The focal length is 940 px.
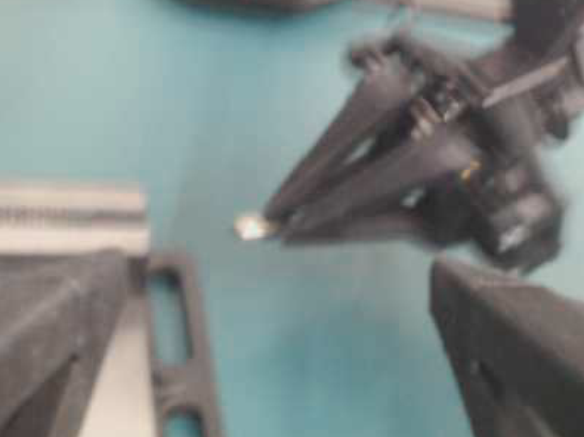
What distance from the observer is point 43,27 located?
0.69 meters

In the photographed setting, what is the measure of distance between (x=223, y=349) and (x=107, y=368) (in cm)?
7.8

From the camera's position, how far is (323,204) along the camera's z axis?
0.42 meters

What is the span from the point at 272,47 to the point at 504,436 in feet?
2.02

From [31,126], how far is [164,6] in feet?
0.70

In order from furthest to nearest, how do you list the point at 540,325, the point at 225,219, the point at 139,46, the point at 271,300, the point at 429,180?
the point at 139,46
the point at 225,219
the point at 271,300
the point at 429,180
the point at 540,325

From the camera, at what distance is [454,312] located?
0.15 metres

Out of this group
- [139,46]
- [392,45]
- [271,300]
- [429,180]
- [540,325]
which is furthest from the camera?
[139,46]

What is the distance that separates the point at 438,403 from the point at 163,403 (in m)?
0.14

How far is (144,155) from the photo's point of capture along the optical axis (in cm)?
58.1

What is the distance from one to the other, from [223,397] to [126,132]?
0.734 feet

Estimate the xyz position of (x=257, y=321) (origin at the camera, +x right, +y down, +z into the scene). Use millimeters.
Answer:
(-17, 53, 484)

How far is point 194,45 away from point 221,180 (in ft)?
0.57

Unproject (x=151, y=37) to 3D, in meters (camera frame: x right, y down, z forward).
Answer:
(-0.106, -0.136, 0.705)

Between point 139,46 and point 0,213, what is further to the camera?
point 139,46

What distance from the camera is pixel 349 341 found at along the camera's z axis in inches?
19.10

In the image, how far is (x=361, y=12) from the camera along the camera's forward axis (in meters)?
0.81

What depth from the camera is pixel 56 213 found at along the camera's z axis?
436 millimetres

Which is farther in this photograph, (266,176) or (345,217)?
(266,176)

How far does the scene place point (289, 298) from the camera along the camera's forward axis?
502 mm

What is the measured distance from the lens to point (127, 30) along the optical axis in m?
0.71

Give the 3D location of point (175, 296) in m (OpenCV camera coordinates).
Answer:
(-0.060, 0.040, 0.486)

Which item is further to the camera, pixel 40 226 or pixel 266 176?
pixel 266 176
